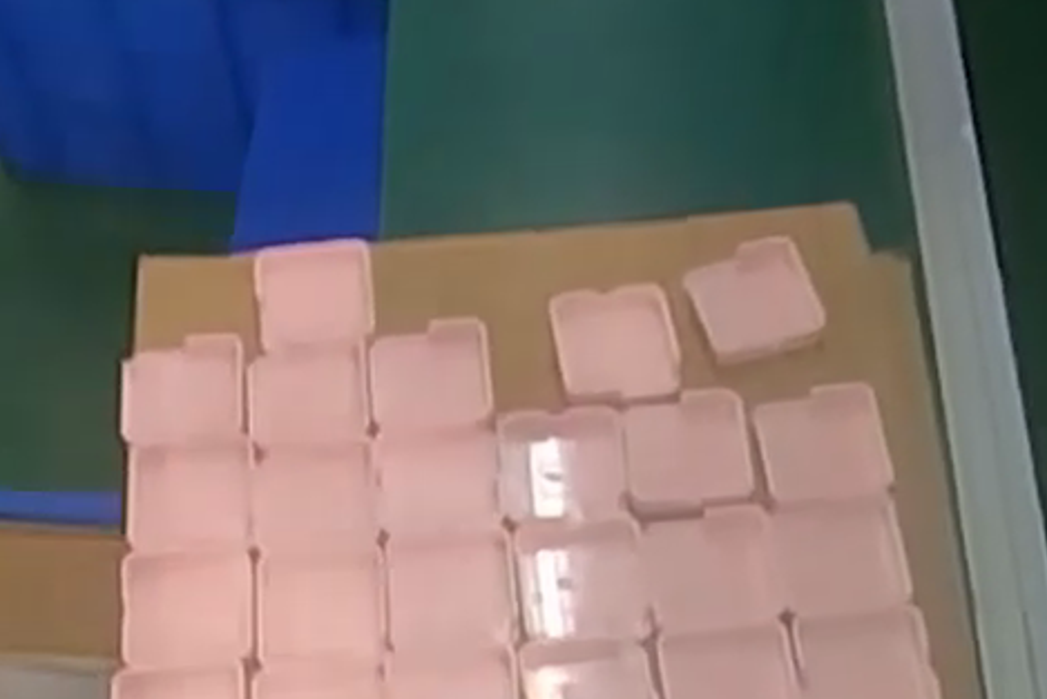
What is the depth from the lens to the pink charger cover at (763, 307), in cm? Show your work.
Edges: (698, 324), (810, 275)
Physical size across the view ~ 6.2 cm
Size in the image = sqrt((810 - 698)**2 + (324 - 275)**2) = 122 px
Focal length ~ 1590 px
Depth = focal length * physical size / size in the image = 1590 * 6.2 / 122 = 80.8 cm
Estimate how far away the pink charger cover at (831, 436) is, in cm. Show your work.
Edges: (761, 459), (884, 433)
Physical size across the view ~ 6.2 cm
Size in the image = sqrt((884 - 761)**2 + (459 - 433)**2) = 126 px
Depth = focal length * physical size / size in the image = 1590 * 6.2 / 126 = 78.2 cm
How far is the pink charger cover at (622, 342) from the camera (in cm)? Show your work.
Edges: (554, 342), (678, 342)
Physical size across the view ~ 6.3 cm
Size in the image = 678 - 554 = 124 px
Depth = focal length * physical size / size in the image = 1590 * 6.3 / 124 = 80.8 cm
